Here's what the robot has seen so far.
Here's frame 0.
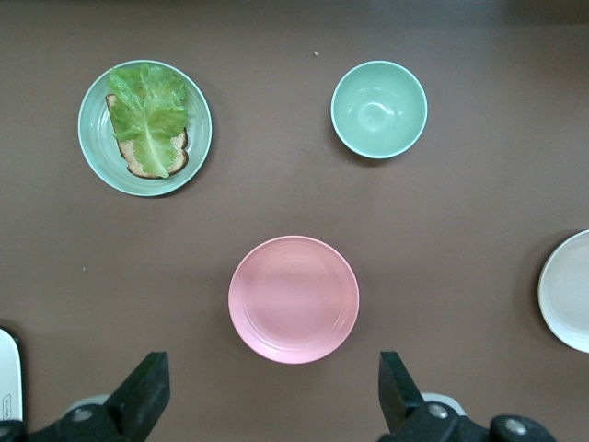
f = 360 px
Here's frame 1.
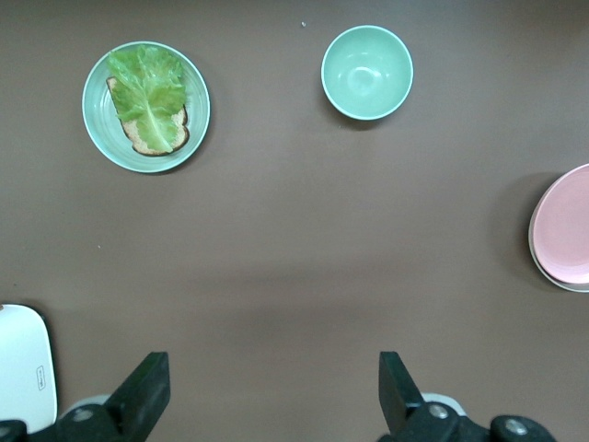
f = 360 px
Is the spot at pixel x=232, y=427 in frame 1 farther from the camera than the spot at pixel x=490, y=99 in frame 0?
Yes.

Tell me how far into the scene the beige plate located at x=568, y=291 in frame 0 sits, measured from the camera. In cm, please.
54.5

